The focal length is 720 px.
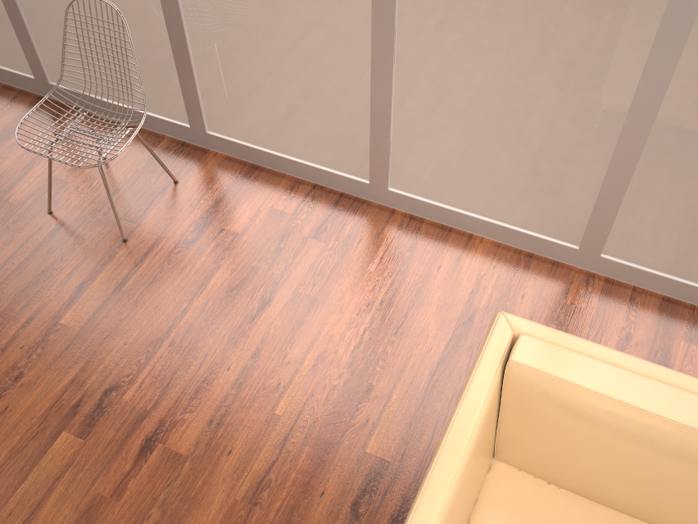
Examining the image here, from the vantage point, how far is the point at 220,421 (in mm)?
2831

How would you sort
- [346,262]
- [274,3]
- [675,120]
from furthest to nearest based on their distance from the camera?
[346,262], [274,3], [675,120]

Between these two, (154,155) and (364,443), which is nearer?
(364,443)

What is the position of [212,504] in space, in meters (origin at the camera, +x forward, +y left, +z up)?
(2.60, 0.50, -0.89)

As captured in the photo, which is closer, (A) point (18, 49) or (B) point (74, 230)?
(B) point (74, 230)

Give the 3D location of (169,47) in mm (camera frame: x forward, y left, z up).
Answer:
(3490, 841, 1000)

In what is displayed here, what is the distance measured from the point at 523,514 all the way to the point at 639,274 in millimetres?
1454

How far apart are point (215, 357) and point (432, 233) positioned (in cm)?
119

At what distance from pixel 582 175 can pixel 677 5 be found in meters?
0.76

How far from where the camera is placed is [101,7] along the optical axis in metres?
3.19

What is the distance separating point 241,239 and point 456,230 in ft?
3.39

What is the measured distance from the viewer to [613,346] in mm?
3044

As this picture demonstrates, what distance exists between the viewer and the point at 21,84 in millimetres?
4205

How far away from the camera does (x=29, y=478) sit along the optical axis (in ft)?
8.79

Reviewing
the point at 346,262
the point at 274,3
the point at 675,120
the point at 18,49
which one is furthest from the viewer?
the point at 18,49

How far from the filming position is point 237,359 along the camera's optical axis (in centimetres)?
302

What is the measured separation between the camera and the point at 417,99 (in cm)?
306

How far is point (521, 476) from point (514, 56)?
1.51m

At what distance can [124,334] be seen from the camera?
3113mm

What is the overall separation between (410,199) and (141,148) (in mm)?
1495

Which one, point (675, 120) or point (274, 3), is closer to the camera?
point (675, 120)

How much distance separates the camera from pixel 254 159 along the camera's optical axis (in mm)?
3777

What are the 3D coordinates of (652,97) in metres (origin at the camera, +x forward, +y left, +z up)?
(2.60, -1.07, 0.57)
